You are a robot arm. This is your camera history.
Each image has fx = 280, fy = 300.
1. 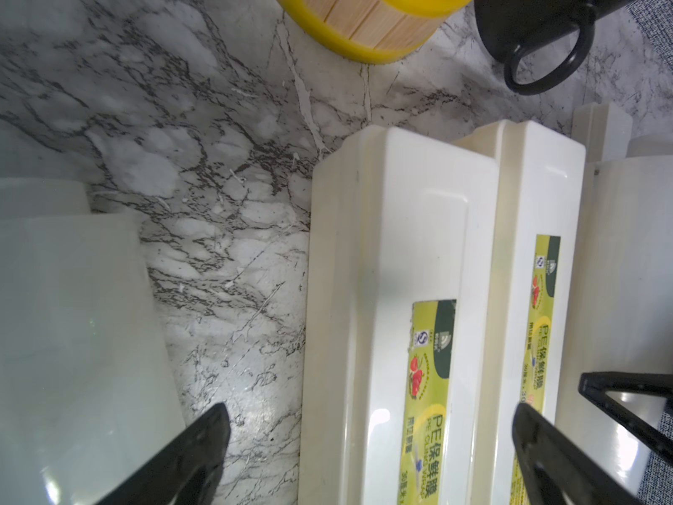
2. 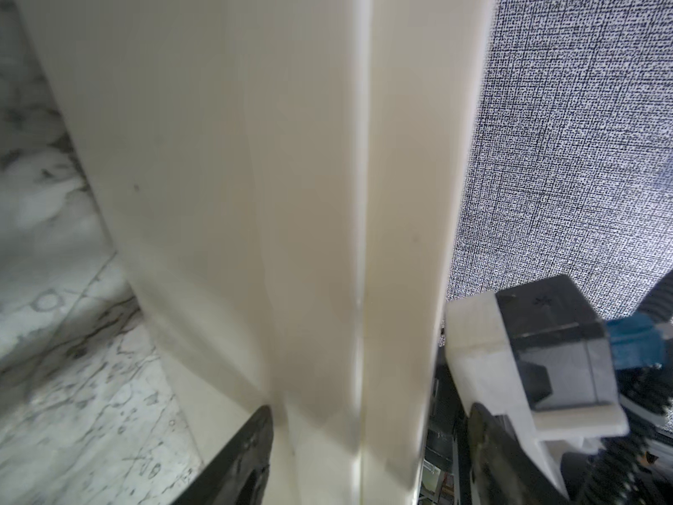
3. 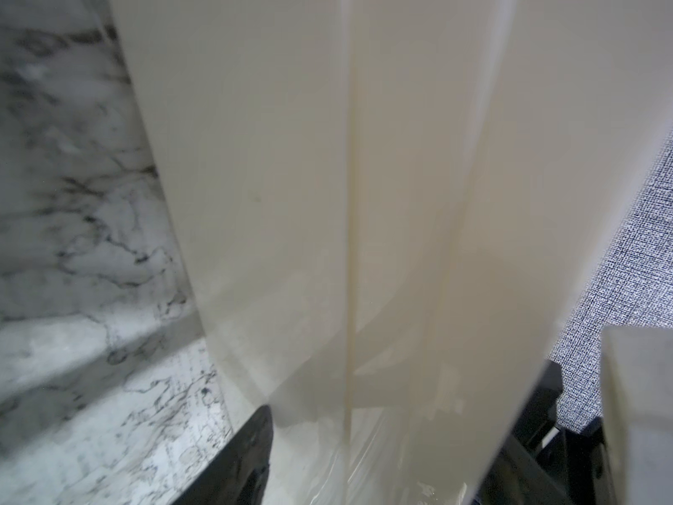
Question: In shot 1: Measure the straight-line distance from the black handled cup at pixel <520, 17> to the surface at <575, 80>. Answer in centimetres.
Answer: 16.9 cm

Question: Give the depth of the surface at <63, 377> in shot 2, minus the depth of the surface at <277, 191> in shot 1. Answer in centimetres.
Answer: -10.0 cm

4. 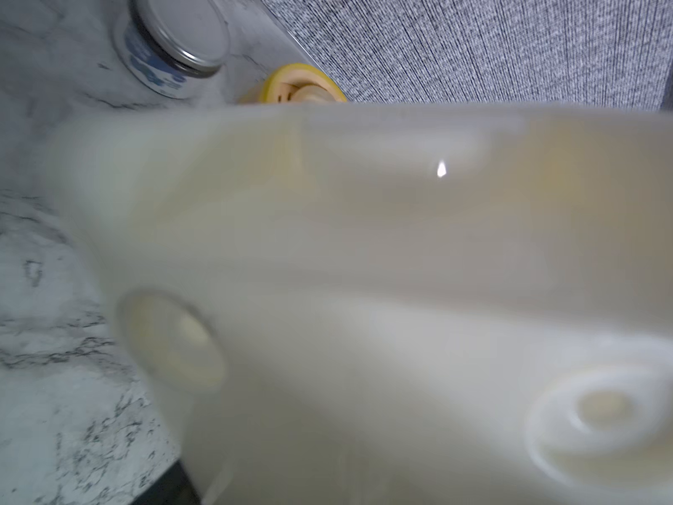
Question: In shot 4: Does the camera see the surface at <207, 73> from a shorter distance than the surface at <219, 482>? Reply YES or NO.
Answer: NO

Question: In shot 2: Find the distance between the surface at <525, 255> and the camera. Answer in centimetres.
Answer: 50.5 cm

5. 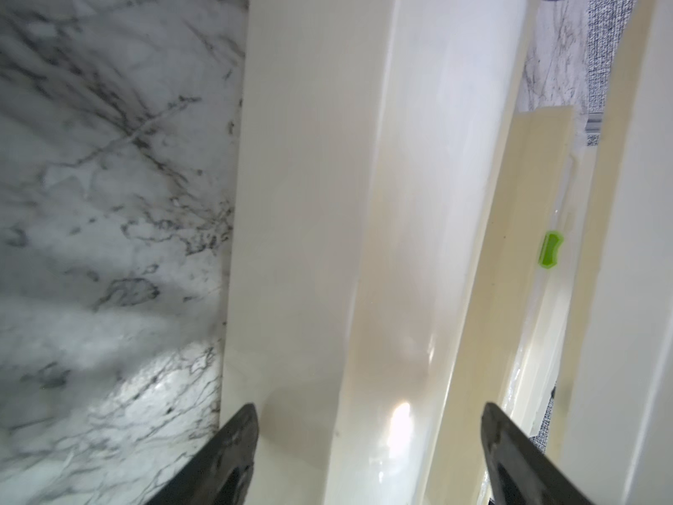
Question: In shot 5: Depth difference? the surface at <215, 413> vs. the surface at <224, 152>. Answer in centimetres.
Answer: 2.1 cm

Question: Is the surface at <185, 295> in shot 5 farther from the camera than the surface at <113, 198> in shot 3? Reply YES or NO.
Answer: YES

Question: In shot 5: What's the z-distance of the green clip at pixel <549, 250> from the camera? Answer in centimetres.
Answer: 14.9 cm

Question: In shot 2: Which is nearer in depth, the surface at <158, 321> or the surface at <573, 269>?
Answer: the surface at <158, 321>

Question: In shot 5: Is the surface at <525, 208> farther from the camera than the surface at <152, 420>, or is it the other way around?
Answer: the surface at <525, 208>

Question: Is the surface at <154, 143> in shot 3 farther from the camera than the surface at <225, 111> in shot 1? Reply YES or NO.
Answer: NO

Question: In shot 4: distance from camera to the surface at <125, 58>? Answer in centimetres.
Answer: 24.9 cm

